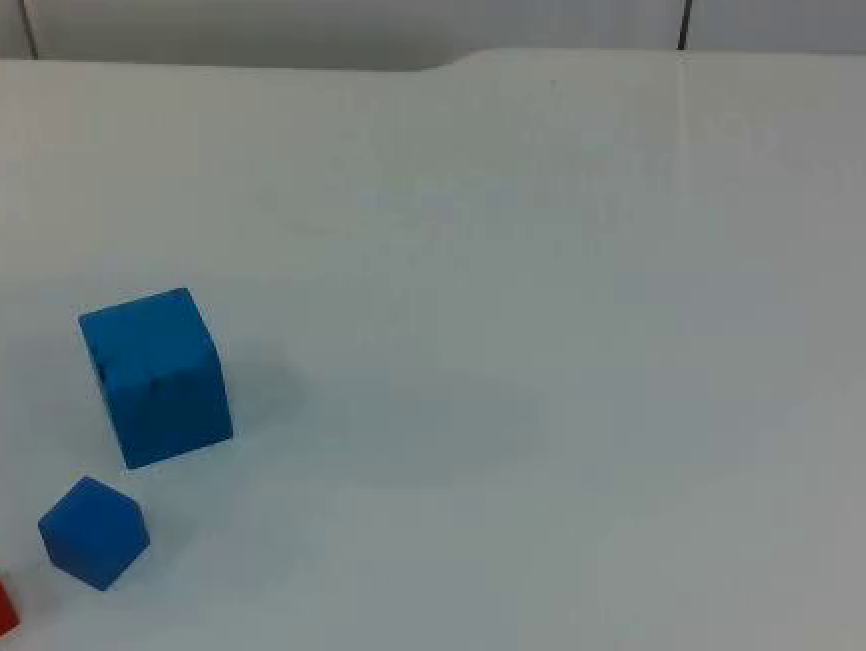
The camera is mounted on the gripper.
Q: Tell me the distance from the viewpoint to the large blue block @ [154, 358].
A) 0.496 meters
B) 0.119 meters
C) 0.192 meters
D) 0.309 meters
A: A)
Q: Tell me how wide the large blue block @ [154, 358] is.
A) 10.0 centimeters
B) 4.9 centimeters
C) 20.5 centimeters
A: B)
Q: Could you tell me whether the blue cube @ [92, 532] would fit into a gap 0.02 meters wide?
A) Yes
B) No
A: B)
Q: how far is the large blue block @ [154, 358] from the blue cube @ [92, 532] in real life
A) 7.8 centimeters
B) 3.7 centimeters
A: A)
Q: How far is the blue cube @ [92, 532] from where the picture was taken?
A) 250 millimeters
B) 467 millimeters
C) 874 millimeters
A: B)
